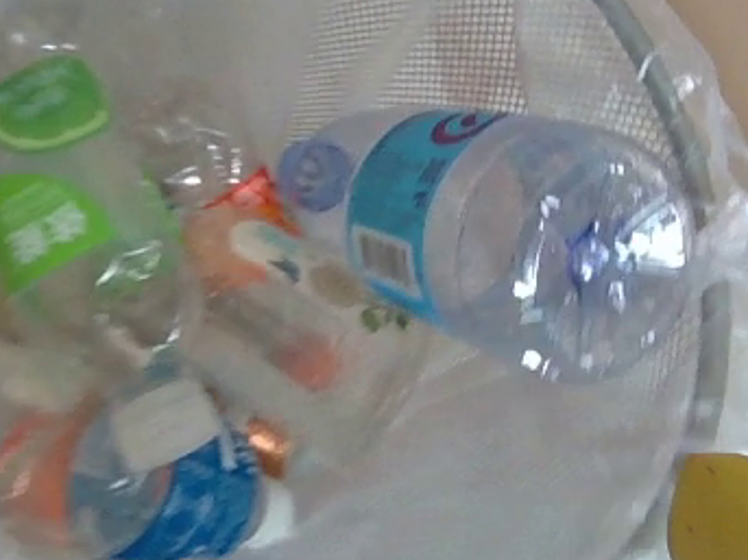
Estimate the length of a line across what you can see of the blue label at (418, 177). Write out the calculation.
Actual size ~ 6.1 cm
Edges: (379, 294), (441, 112)
Apparent size = sqrt((441 - 379)**2 + (294 - 112)**2) = 192 px
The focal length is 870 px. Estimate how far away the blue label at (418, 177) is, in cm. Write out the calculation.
Distance from the camera = focal length * actual size / apparent size = 870 * 6.1 / 192 = 27.6 cm
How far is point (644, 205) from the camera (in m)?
0.234
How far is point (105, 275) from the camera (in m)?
0.285
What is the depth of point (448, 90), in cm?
32.6
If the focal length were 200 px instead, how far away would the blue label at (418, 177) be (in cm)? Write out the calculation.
Distance from the camera = focal length * actual size / apparent size = 200 * 6.1 / 192 = 6.4 cm
